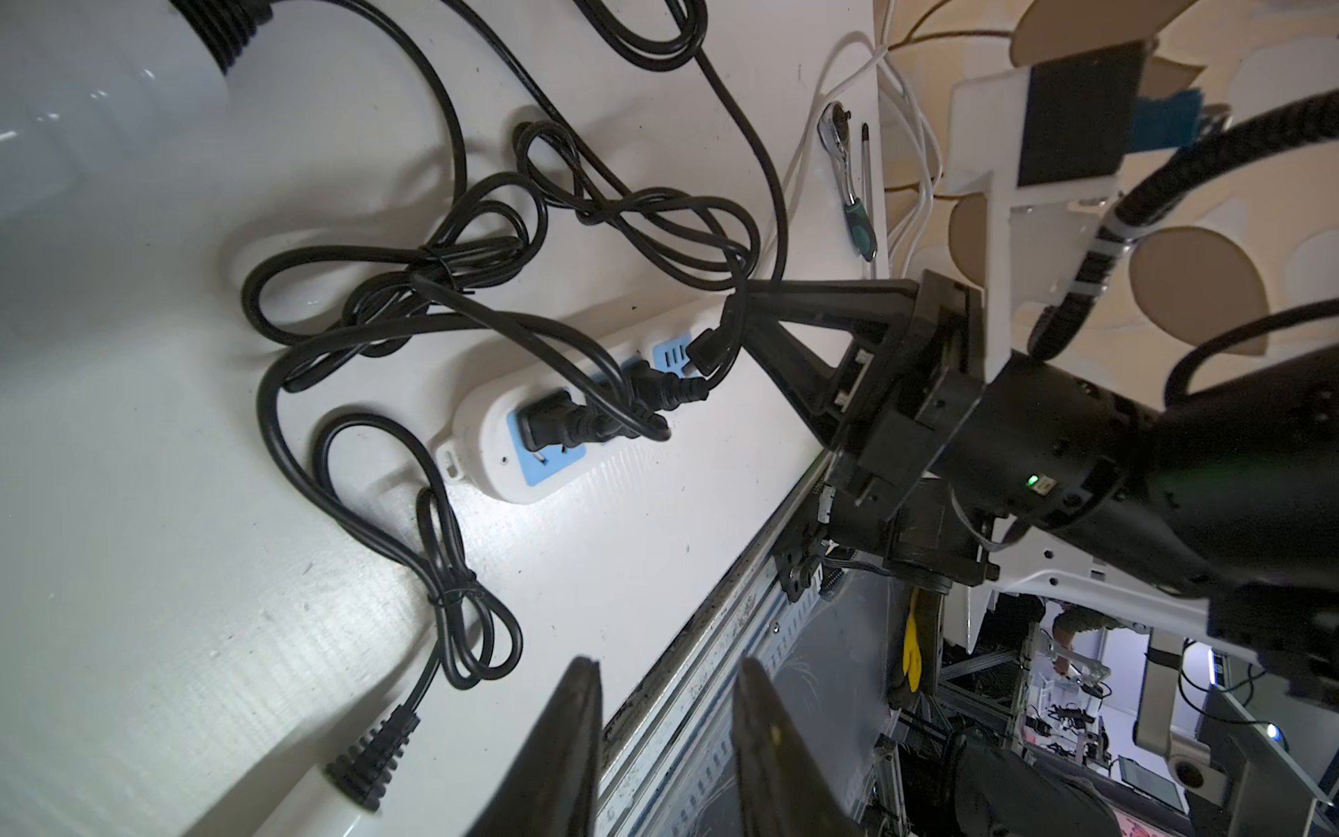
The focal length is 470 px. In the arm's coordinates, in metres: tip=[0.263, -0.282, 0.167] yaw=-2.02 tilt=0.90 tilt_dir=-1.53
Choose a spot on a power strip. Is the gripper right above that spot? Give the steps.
Power strip: pixel (485, 455)
Where the gripper would land: (401, 525)
Error right in the picture ≈ 0.023 m
Error up in the picture ≈ 0.028 m
Picture right, in the arm's axes = (cos(yaw), sin(yaw)) = (cos(-2.02), sin(-2.02)) = (-0.434, -0.901)
Picture up, in the arm's axes = (-sin(yaw), cos(yaw)) = (0.901, -0.434)
Move = error right · picture right + error up · picture up = 0.023 · (-0.434, -0.901) + 0.028 · (0.901, -0.434) = (0.015, -0.033) m
New position = tip + move = (0.263, -0.282) + (0.015, -0.033) = (0.278, -0.315) m
Distance to move = √(0.015² + (-0.033)²) = 0.036 m
Lined up (within 0.02 m)? 0.036 ≥ 0.02, so no
